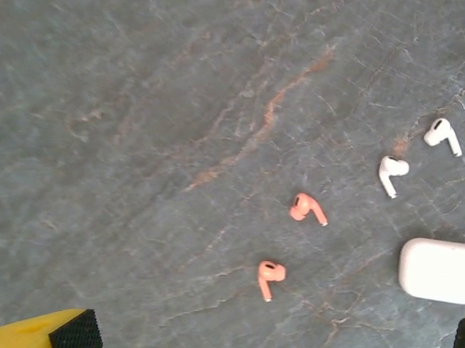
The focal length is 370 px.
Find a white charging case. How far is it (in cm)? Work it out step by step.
Location: (438, 270)
Edge pixels: (437, 299), (445, 242)
Apparent size = √((445 − 437)² + (299 − 242)²) = 58 px
True size ≈ 4.3 cm
Depth = focal length × true size ÷ apparent size = 370 × 4.3 ÷ 58 = 27.4 cm
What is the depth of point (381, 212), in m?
0.29
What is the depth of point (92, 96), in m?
0.34
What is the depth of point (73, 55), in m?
0.35
